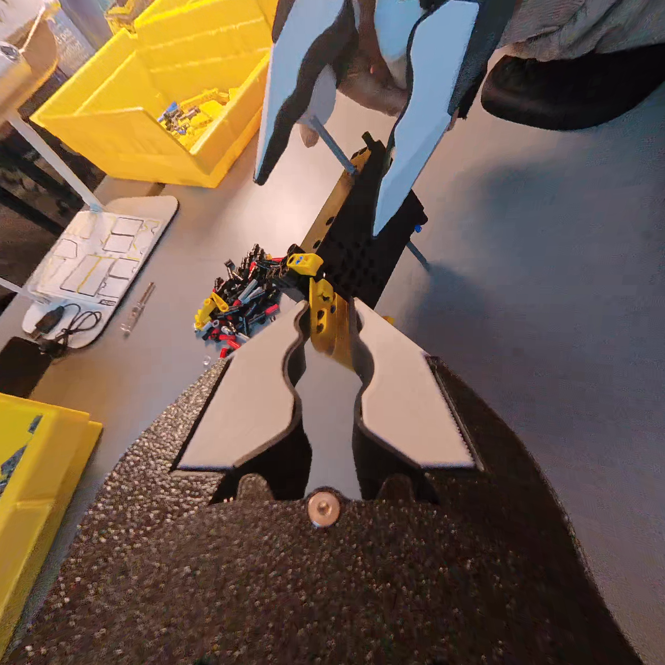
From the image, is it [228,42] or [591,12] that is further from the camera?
[228,42]

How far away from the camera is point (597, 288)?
17.7cm

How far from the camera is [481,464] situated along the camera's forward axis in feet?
0.21

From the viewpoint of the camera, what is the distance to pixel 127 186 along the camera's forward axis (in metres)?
0.44

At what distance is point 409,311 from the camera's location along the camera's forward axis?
0.21m

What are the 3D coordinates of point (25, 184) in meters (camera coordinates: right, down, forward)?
(-2.603, -1.254, 2.363)

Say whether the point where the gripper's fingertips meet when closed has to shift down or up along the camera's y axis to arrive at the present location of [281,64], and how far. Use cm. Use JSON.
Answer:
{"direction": "up", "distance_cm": 12.4}

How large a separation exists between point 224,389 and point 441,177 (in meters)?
0.27

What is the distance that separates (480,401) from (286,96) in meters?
0.17

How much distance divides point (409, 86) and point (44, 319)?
44.5cm

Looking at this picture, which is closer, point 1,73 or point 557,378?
point 557,378

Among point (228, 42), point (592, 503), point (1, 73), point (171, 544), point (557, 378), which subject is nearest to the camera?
point (171, 544)

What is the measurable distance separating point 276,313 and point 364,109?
0.28 metres

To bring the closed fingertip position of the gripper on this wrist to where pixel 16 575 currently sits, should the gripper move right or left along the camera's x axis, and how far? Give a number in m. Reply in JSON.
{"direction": "left", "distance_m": 0.214}

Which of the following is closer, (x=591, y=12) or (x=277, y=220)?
(x=591, y=12)

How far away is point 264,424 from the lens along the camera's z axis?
0.07m

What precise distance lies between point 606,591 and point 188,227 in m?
0.45

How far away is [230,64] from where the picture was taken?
15.71 inches

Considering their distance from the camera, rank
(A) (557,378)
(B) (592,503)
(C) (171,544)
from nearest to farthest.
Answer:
(C) (171,544), (B) (592,503), (A) (557,378)

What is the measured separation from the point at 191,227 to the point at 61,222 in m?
2.58

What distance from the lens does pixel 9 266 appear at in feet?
6.89

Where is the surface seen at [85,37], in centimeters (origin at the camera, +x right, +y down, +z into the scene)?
(-36.6, -43.8, 41.4)

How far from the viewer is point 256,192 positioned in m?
0.33

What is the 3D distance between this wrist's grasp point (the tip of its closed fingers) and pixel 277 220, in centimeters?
19.2

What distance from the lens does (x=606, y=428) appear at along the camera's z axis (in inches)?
5.84

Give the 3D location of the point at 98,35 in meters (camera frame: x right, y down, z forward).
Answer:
(-0.354, -0.450, 0.423)

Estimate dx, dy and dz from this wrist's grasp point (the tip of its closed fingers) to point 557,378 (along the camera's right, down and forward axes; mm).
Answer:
(133, 41, 12)
